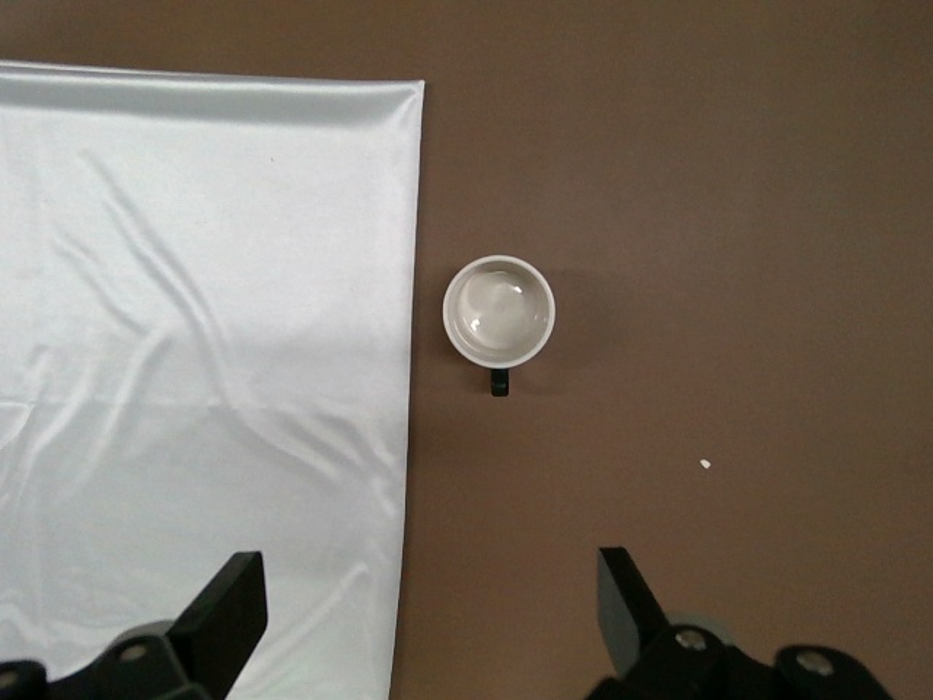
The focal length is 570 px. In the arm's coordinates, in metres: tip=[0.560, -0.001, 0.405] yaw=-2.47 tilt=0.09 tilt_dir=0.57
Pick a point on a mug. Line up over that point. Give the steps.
Mug: at (497, 311)
Going straight down, the gripper lands at: (487, 378)
Error right in the picture ≈ 0.008 m
Error up in the picture ≈ 0.056 m
Picture right, in the arm's axes = (cos(yaw), sin(yaw)) = (cos(-2.47), sin(-2.47)) = (-0.783, -0.622)
Picture up, in the arm's axes = (-sin(yaw), cos(yaw)) = (0.622, -0.783)
Move = error right × picture right + error up × picture up = 0.008 × (-0.783, -0.622) + 0.056 × (0.622, -0.783) = (0.029, -0.049) m
Goal = tip + move = (0.560, -0.001) + (0.029, -0.049) = (0.589, -0.050) m
Distance to move = √(0.029² + (-0.049)²) = 0.057 m
Lined up to begin with (within 0.02 m)? 0.057 ≥ 0.02, so no
